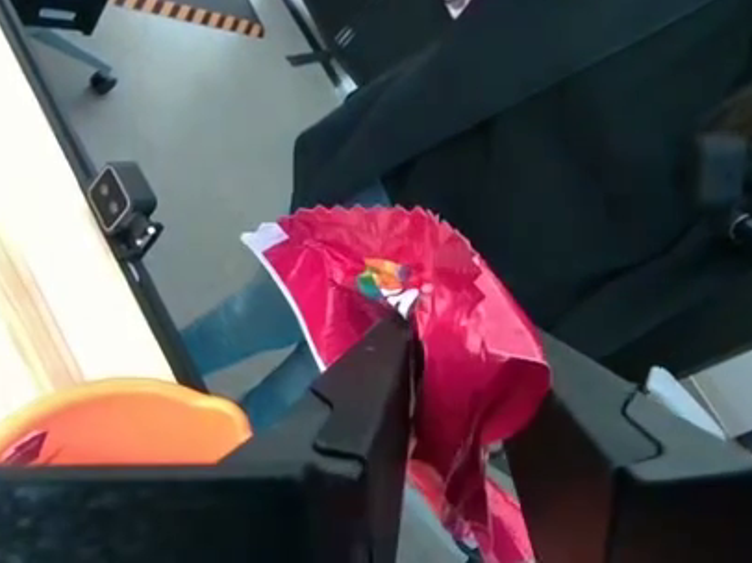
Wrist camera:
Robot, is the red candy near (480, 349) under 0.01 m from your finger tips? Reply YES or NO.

NO.

